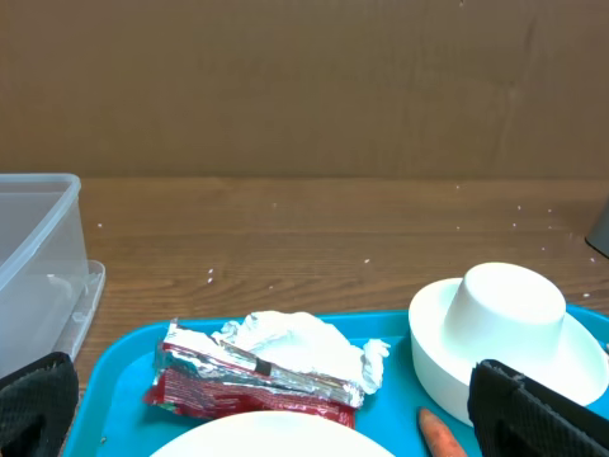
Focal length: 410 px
1. What does the arm have to do, in the gripper's frame, to bring its fingertips to the tray located at x=123, y=427?
left by 10 cm, down by 16 cm and forward by 11 cm
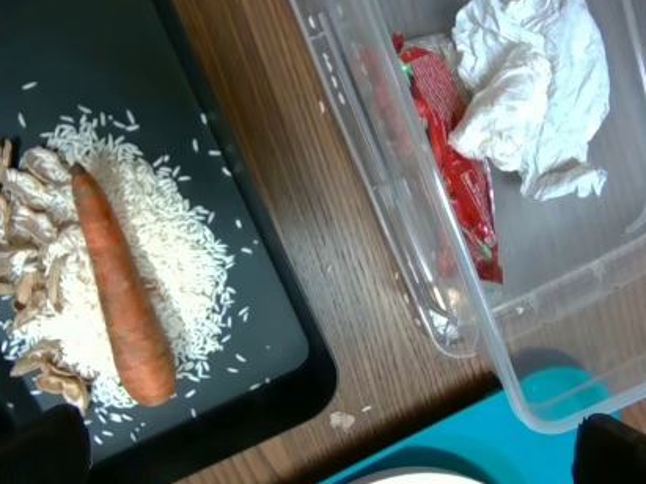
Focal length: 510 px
2. What does the arm have to do, in the gripper's frame, to bring its fingertips to the black tray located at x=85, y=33?
left by 12 cm, up by 6 cm and forward by 20 cm
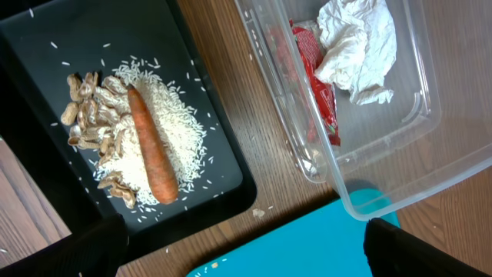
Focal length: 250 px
3. What does the arm have to do, in the gripper's frame, to bring its fingertips to the black tray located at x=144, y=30?
left by 10 cm, up by 6 cm and forward by 20 cm
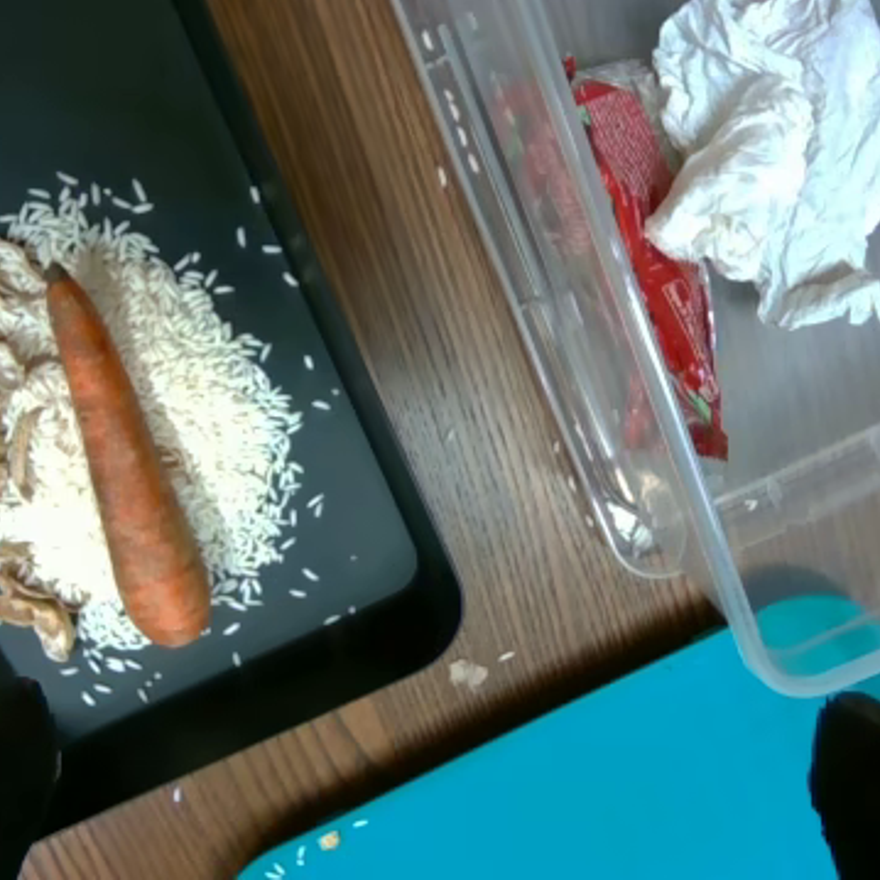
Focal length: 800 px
4. What does the arm have to do, in the gripper's frame, to bring its fingertips to the black tray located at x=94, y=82?
left by 11 cm, up by 6 cm and forward by 20 cm
